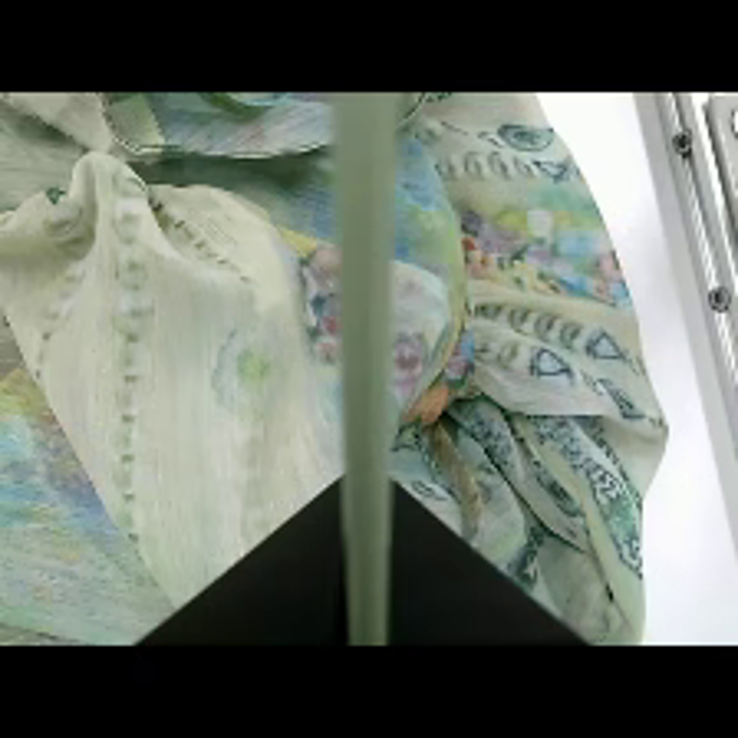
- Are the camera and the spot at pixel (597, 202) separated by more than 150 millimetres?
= yes
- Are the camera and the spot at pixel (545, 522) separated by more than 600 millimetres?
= no
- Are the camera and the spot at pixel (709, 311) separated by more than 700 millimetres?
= no
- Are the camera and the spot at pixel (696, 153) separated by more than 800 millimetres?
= no
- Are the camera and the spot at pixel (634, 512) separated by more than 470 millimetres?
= no
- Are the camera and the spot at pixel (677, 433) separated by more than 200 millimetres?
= yes
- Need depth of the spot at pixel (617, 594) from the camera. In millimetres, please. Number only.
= 265
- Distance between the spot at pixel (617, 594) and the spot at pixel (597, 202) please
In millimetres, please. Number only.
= 159
